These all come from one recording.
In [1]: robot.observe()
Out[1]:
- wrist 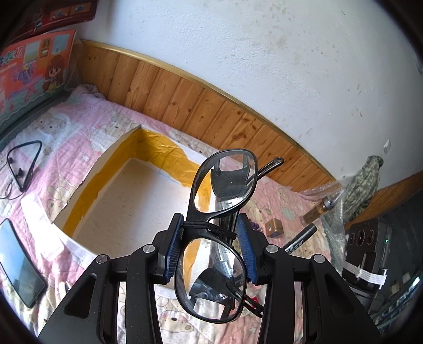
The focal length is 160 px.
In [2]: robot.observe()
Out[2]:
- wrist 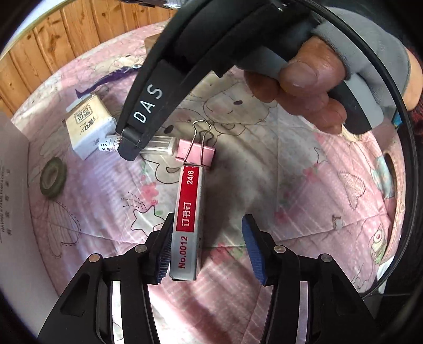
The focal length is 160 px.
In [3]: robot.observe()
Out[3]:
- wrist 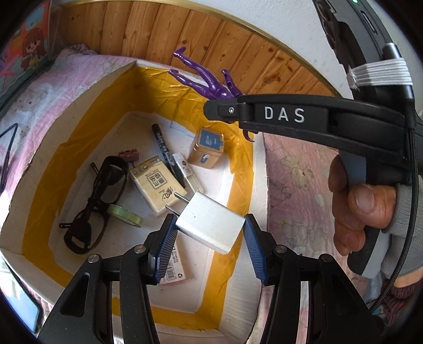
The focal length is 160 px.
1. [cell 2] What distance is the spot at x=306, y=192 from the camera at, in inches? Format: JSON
{"value_in": 5.3}
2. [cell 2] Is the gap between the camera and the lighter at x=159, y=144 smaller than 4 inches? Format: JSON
{"value": false}
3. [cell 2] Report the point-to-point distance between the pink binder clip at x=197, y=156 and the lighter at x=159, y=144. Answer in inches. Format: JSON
{"value_in": 1.5}
